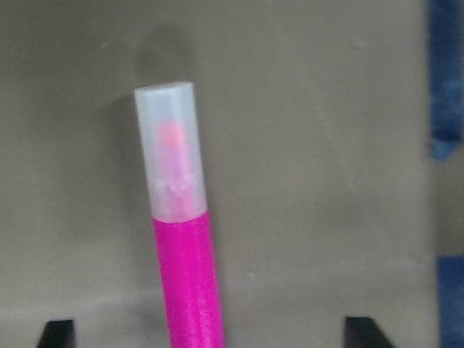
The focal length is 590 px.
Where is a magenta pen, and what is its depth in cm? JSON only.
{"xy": [167, 123], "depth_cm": 15.5}
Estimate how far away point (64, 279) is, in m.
0.172
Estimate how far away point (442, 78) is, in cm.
16.4
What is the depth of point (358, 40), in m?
0.162
